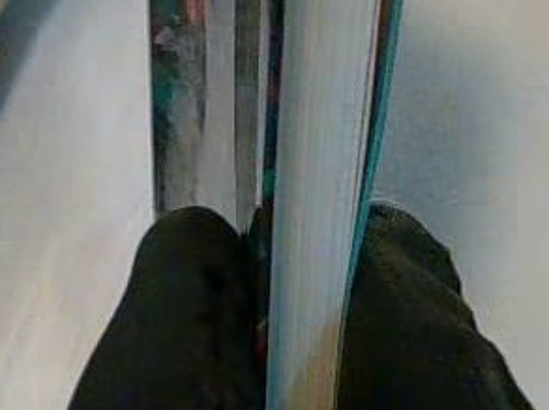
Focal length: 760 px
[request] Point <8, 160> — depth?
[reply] 31.6 centimeters
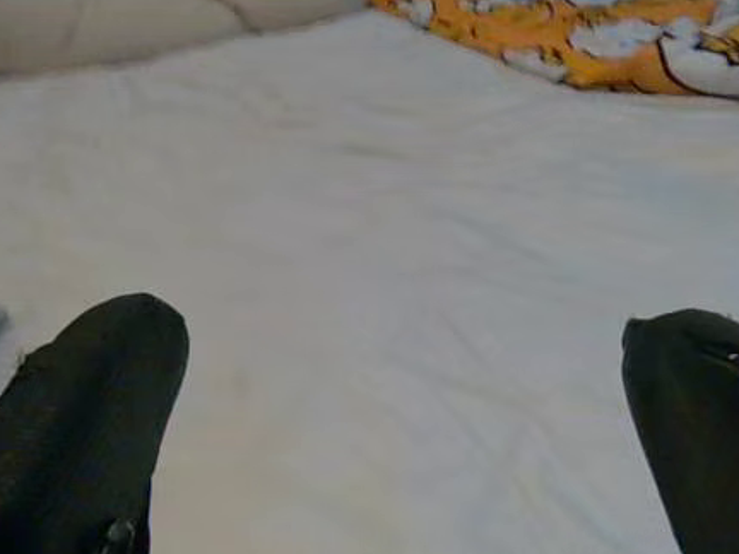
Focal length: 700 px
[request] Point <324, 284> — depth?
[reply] 50.8 centimeters
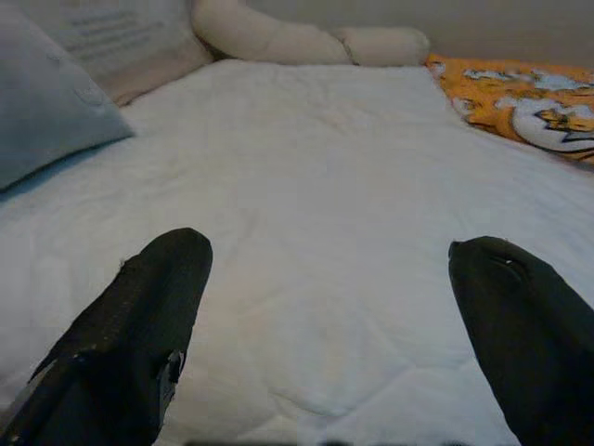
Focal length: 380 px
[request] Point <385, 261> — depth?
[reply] 40.8 centimeters
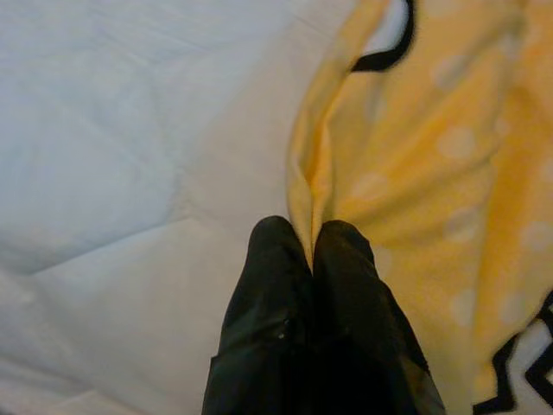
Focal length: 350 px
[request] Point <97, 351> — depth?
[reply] 15.5 centimeters
